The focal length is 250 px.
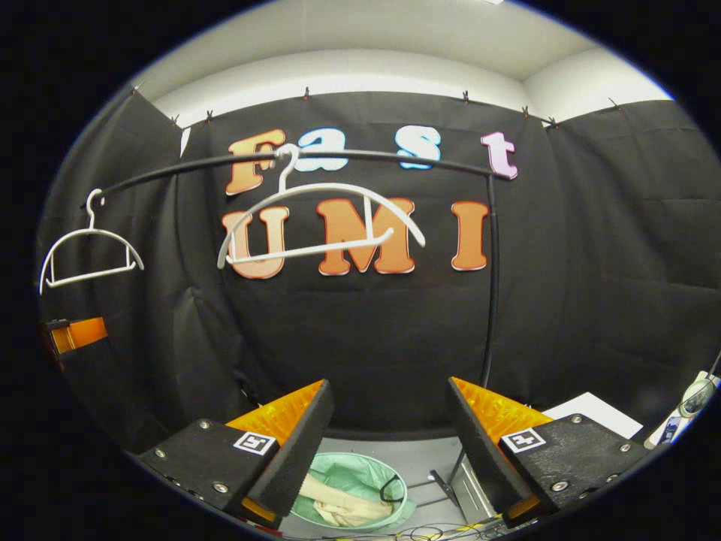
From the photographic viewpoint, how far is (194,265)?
955 millimetres

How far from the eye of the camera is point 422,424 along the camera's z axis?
1.01m

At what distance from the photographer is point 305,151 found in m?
0.35

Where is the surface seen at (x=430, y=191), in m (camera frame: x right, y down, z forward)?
(0.272, -0.357, 0.880)

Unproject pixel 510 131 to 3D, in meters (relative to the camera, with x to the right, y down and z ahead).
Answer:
(0.731, -0.824, 0.845)

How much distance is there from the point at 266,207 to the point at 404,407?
4.032 feet

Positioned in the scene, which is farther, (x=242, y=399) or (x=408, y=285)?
(x=242, y=399)

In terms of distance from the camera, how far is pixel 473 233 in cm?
88.2

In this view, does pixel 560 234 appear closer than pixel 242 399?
Yes

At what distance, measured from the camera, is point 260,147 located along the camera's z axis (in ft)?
3.01

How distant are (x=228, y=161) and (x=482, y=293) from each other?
0.99 m

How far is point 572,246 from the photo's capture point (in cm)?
83.3

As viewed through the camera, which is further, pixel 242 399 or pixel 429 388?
pixel 242 399

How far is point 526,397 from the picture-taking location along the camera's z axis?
949 mm

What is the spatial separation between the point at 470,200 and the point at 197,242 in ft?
4.12

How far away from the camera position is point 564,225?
0.86 metres

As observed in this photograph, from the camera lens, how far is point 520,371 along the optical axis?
93.4 centimetres

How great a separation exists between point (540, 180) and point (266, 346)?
1.60 meters

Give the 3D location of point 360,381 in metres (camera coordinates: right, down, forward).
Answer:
(-0.010, 0.568, 0.984)

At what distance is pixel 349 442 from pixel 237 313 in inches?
39.48

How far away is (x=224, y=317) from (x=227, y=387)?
19.29 inches
